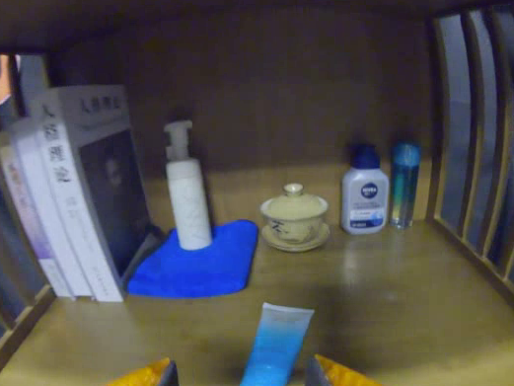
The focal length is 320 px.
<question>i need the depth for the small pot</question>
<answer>Around 15 inches</answer>
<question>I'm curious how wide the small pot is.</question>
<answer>Around 3 inches</answer>
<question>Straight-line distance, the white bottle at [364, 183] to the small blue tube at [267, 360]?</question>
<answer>Around 11 inches</answer>
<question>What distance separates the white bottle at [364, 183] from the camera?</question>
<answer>Around 14 inches</answer>
